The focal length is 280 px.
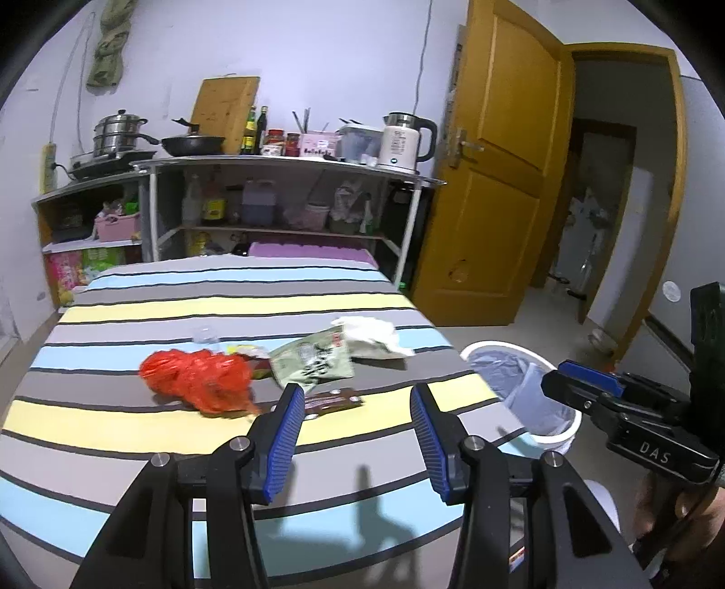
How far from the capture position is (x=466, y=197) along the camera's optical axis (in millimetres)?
1095

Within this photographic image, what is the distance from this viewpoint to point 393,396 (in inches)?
10.80

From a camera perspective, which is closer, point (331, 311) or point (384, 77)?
point (331, 311)

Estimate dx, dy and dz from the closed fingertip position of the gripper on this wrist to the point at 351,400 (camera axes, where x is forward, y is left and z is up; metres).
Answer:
(0.121, 0.007, -0.044)

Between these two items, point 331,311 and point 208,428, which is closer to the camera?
point 208,428

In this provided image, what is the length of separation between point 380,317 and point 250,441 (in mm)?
336

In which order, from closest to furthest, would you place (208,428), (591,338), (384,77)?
1. (208,428)
2. (384,77)
3. (591,338)

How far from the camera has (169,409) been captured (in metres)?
0.200

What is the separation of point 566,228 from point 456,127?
245.8 centimetres

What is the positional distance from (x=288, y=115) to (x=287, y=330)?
123.5 centimetres

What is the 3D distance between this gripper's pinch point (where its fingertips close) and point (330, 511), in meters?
0.109

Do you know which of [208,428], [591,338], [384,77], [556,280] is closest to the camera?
[208,428]

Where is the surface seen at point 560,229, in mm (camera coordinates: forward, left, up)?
(2340, -2186, 952)

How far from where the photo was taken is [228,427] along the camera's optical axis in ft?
0.670

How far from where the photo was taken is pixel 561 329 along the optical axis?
70.68 inches

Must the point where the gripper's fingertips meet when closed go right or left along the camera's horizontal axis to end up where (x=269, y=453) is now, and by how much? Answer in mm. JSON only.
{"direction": "left", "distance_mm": 27}

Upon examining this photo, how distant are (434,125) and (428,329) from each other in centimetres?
86.7

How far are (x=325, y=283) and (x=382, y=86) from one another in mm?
1268

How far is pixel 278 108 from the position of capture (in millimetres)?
1021

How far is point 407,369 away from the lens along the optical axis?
0.314 m

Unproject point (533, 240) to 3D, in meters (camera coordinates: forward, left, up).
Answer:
(1.333, -0.999, 0.438)

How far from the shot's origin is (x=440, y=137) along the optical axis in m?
1.181

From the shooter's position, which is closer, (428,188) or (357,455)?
(357,455)

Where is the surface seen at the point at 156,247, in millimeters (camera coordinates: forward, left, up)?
(840, 781, 267)

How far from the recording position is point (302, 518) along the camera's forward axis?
5.97 inches

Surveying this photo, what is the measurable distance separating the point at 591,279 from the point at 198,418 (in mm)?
4088

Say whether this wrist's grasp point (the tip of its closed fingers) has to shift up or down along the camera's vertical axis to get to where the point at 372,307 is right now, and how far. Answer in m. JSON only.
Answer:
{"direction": "up", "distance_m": 0.049}
